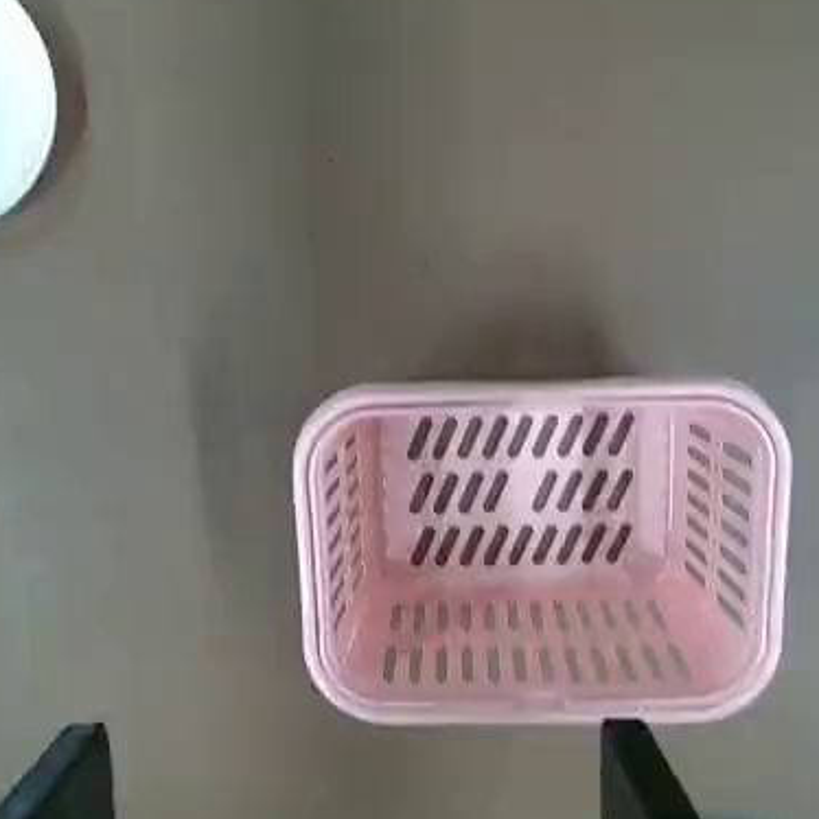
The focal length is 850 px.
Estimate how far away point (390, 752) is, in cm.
67.1
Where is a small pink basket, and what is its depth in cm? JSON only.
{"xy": [531, 555], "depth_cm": 63.4}
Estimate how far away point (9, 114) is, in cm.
58.9
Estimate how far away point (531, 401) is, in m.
0.455
